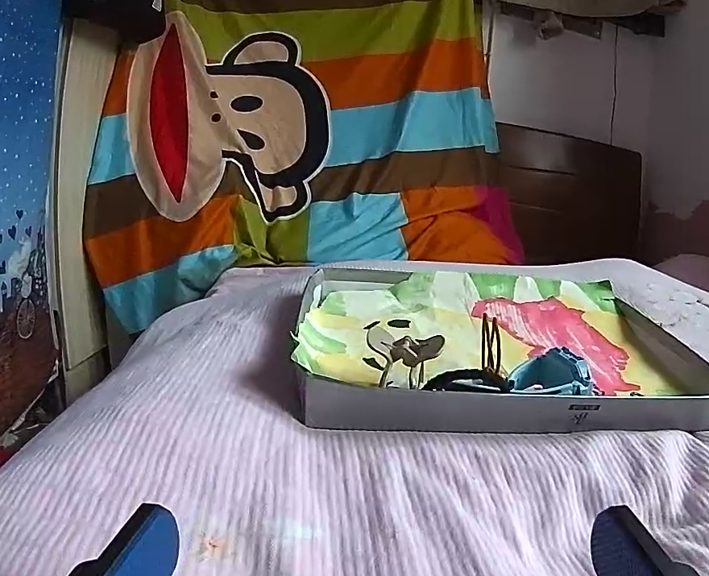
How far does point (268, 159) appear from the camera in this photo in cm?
151.1

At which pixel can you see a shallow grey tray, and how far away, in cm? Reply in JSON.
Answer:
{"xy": [515, 412], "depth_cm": 29.3}

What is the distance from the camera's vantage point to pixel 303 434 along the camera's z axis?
28.0 cm

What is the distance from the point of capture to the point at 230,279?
1240mm

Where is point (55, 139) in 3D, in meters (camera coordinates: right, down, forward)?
(-0.791, -0.424, 1.110)

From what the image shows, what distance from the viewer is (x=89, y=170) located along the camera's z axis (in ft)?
4.239

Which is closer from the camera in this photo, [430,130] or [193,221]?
[193,221]

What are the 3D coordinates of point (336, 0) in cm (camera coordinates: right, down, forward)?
(-7.9, -104.1, 156.8)

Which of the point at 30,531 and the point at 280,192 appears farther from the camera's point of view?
the point at 280,192

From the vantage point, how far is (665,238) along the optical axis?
161.5cm

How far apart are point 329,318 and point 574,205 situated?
62.02 inches

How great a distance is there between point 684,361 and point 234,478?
412 millimetres

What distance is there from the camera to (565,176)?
5.666ft

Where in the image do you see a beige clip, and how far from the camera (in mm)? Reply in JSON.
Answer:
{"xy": [406, 351], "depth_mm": 414}

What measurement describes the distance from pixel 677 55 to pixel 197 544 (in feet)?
7.048

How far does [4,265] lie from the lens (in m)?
0.838

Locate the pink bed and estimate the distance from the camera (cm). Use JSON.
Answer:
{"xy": [394, 532], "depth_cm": 19.9}

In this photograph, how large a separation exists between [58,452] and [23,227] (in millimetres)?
940

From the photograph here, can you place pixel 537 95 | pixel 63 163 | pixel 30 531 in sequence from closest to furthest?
1. pixel 30 531
2. pixel 63 163
3. pixel 537 95

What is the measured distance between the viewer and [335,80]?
1.591 meters
